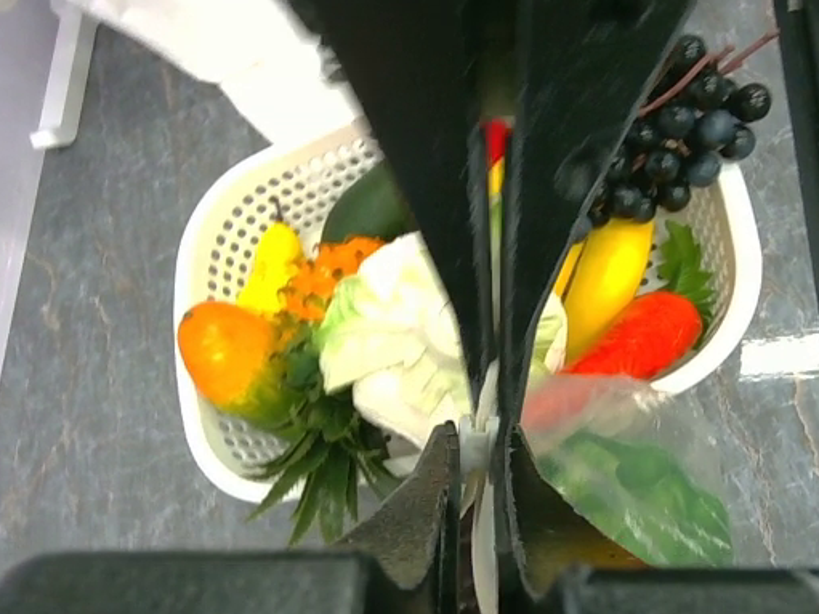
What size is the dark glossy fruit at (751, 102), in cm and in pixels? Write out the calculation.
Physical span ≈ 1.8 cm
Edge pixels: (737, 117), (765, 89)
Apparent span = √((765 − 737)² + (117 − 89)²) = 40 px
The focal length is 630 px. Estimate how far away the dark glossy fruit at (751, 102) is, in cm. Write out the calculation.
Depth = focal length × physical span / apparent span = 630 × 1.8 / 40 = 28.4 cm
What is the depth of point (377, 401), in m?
0.294
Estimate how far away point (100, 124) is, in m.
0.634
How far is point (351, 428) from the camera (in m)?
0.319
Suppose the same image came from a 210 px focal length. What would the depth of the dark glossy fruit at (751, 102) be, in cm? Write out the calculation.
Depth = focal length × physical span / apparent span = 210 × 1.8 / 40 = 9.4 cm
